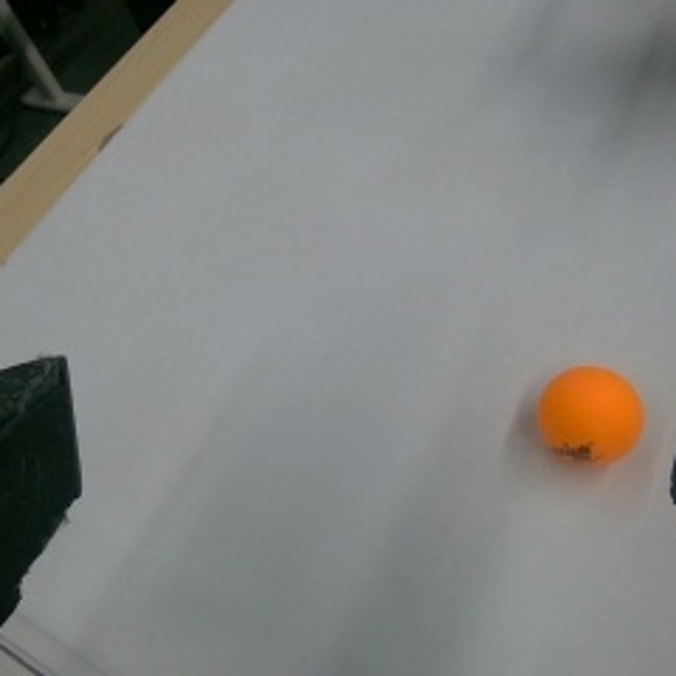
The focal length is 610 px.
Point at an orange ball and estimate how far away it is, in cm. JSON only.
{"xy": [587, 409], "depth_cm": 23.5}
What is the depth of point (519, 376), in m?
0.288
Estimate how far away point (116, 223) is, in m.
0.413
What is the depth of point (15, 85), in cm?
195.5
